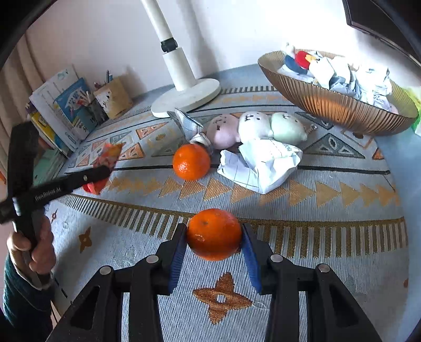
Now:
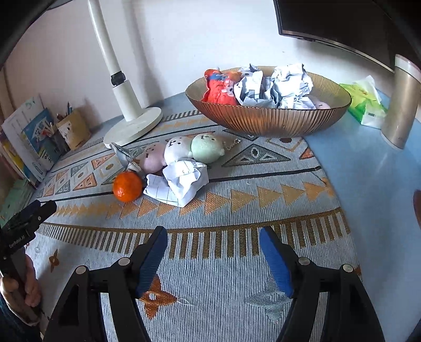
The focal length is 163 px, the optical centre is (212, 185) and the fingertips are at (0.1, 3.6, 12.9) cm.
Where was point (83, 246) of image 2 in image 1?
[125, 228]
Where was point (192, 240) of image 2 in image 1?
[275, 235]
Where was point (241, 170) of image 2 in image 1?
[322, 161]
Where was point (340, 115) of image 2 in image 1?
[410, 124]
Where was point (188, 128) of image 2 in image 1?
[255, 104]
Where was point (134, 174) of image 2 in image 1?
[202, 148]
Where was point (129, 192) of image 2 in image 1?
[194, 168]
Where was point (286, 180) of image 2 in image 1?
[363, 179]
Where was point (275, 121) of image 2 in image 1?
[359, 115]
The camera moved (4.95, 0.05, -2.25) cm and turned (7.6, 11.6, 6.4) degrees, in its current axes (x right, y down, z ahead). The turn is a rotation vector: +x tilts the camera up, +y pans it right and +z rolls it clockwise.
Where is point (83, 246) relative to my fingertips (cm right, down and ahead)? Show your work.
Same point in image 1: (125, 228)
Lens distortion: too large to triangulate
Estimated depth ≈ 15.4 cm
Right of the camera ≈ -17.1 cm
Down from the camera ≈ 8.1 cm
From the fingertips = (right, down, depth) − fingertips = (-17.1, 8.1, 15.4) − (0.1, 3.6, 12.9) = (-17.2, 4.5, 2.5) cm
If I closed now, would that point be between the fingertips? no
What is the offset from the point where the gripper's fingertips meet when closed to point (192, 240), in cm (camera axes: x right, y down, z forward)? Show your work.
Same point in image 1: (275, 235)
Lens distortion: too large to triangulate
Estimated depth ≈ 14.3 cm
Right of the camera ≈ -1.8 cm
Down from the camera ≈ 5.0 cm
From the fingertips = (right, down, depth) − fingertips = (-1.8, 5.0, 14.3) − (0.1, 3.6, 12.9) = (-1.9, 1.4, 1.4) cm
If I closed now, would that point be between the fingertips? maybe
